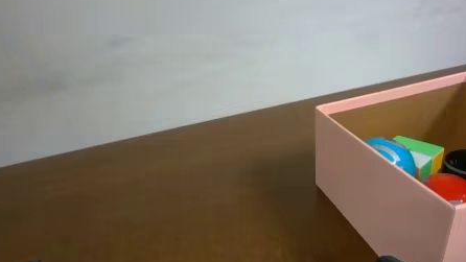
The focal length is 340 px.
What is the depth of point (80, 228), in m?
0.414
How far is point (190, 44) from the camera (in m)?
0.576
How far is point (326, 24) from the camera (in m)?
0.600
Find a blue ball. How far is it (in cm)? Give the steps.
Pixel: (392, 149)
Opposite edges: (374, 138), (415, 165)
Apparent size = sqrt((415 - 374)^2 + (165 - 138)^2) = 49 px
True size ≈ 4.4 cm
Depth = focal length * true size / apparent size = 340 * 4.4 / 49 = 30.5 cm
